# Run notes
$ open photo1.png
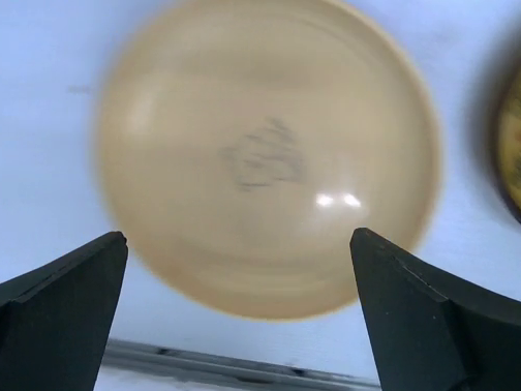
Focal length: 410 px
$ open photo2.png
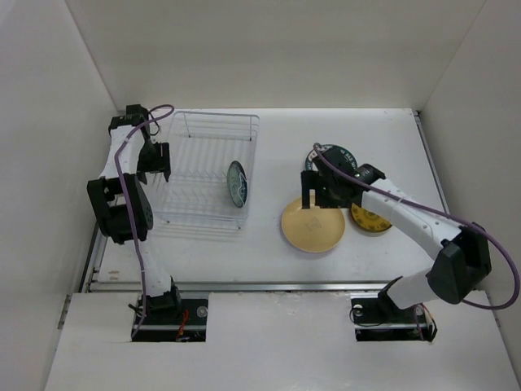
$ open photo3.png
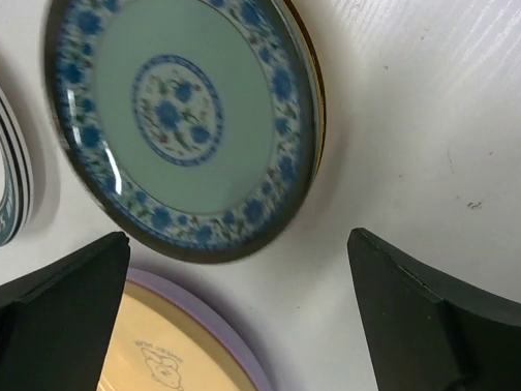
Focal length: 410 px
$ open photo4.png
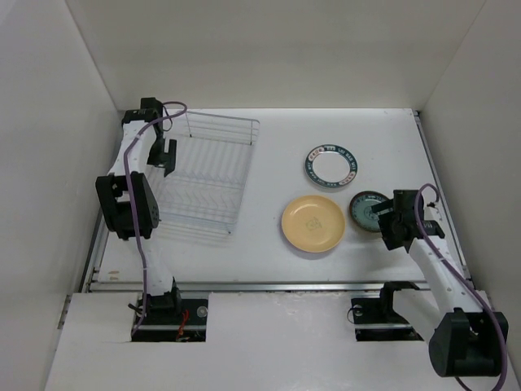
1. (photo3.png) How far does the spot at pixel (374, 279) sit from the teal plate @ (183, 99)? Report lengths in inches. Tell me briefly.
Somewhere around 4.7 inches.
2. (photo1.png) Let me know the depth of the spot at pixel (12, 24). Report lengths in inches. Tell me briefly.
Around 9.7 inches.
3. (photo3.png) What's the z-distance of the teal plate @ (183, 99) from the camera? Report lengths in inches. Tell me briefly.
About 7.4 inches from the camera.
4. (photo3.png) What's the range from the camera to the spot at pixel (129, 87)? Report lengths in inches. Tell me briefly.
Close to 7.8 inches.
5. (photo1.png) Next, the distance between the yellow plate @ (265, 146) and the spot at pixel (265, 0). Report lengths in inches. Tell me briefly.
approx 3.3 inches
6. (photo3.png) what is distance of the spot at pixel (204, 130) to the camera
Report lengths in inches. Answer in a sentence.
It's 7.5 inches away.
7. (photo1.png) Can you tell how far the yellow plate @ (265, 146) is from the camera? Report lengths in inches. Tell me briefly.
Looks like 10.1 inches.
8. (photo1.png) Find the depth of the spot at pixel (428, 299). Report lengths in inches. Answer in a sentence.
I'd estimate 3.3 inches.
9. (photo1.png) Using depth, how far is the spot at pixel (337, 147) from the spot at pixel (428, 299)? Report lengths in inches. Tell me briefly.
Just about 6.9 inches.
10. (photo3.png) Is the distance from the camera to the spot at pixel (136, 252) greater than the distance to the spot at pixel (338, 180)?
Yep
